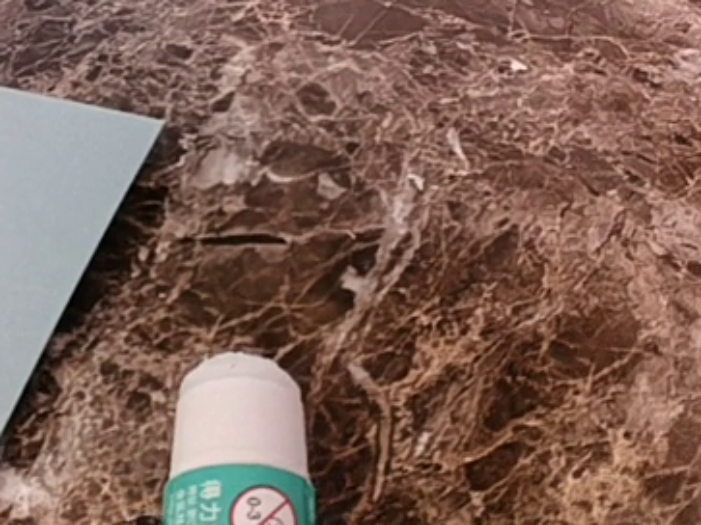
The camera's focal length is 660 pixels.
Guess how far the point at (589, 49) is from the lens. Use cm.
16.2 cm.

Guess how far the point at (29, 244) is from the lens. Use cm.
12.5 cm.

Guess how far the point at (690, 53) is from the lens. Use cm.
16.4 cm.

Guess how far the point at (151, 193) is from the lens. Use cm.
13.8 cm.

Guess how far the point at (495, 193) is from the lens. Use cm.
14.1 cm.

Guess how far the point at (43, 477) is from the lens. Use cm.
10.9 cm.

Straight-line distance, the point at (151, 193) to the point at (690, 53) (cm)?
14.8 cm.

